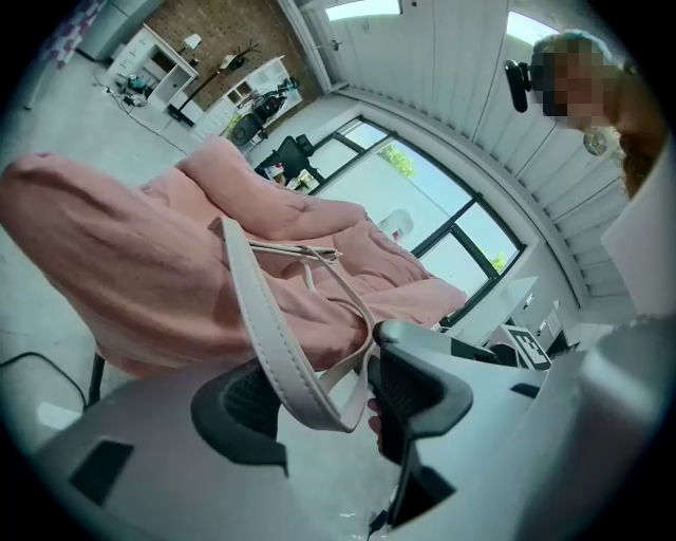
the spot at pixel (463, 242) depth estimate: 182cm
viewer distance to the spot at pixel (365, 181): 244cm
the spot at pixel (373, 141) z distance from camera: 258cm
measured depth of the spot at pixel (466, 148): 156cm
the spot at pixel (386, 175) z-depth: 236cm
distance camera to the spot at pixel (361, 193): 243cm
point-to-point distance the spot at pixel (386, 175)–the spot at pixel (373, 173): 22cm
